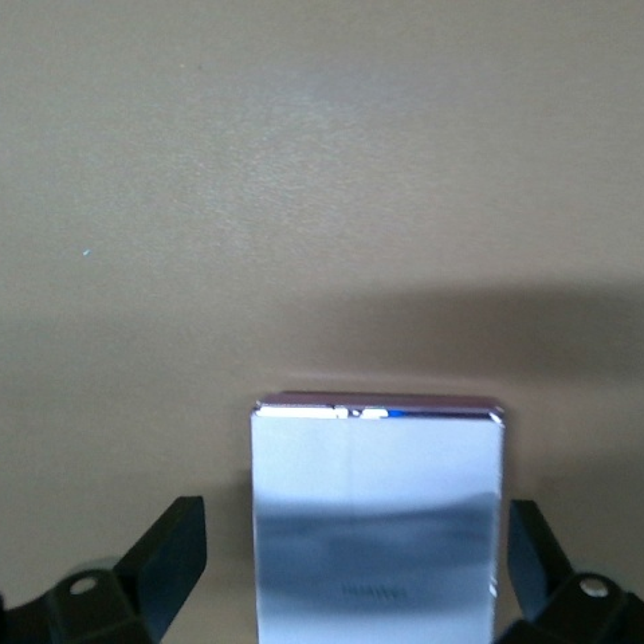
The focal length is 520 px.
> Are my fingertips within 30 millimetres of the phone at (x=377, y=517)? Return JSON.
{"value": true}
